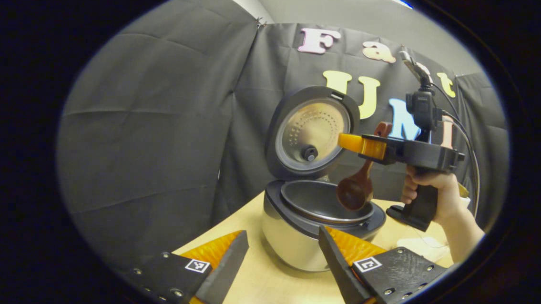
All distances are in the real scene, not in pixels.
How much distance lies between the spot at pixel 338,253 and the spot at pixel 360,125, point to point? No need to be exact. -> About 85 cm.
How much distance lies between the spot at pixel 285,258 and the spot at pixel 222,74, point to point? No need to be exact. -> About 94 cm.
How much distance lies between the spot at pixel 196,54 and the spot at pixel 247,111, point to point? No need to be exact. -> About 49 cm.
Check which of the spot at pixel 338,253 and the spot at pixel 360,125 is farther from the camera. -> The spot at pixel 360,125.
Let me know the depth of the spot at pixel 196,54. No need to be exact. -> About 55 cm.
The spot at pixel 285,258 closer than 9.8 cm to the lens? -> No.
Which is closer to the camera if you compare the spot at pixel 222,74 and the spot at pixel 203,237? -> The spot at pixel 203,237.
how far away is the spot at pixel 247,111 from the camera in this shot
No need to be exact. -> About 86 cm.
